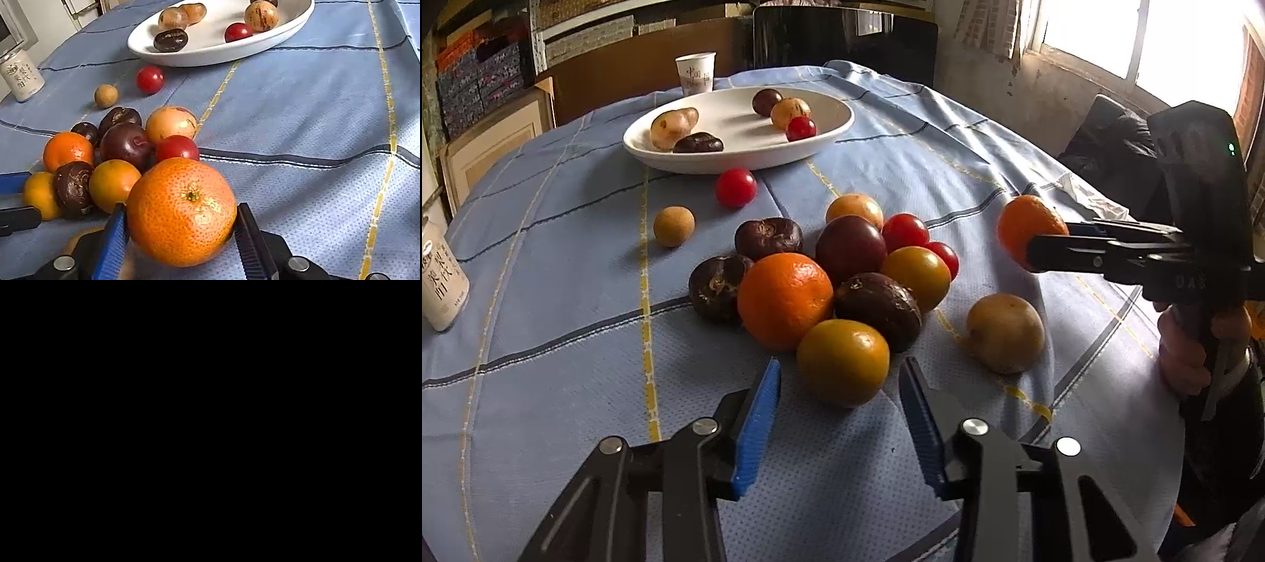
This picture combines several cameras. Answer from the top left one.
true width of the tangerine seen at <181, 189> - 4.4 cm
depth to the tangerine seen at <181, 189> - 10.8 cm
